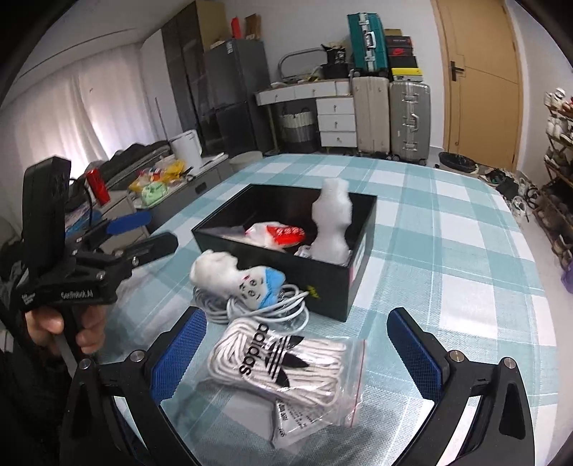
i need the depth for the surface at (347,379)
The distance between the lens and the surface at (347,379) is 6.1 in.
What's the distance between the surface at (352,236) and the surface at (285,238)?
The actual distance between the surface at (352,236) and the surface at (285,238) is close to 3.4 in.
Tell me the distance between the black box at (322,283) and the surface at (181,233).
Going straight from the black box at (322,283) to the surface at (181,233) covers 12.9 in.
